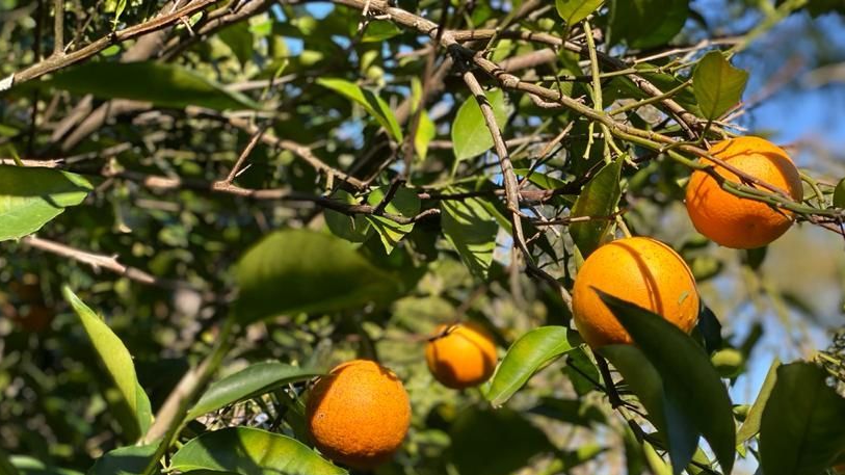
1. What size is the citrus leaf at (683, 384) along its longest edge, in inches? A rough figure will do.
Around 4 inches
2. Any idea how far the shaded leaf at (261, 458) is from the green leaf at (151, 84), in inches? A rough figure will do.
Around 8 inches
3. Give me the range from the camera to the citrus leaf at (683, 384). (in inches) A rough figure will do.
Around 28 inches
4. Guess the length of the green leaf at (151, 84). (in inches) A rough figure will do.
Around 3 inches
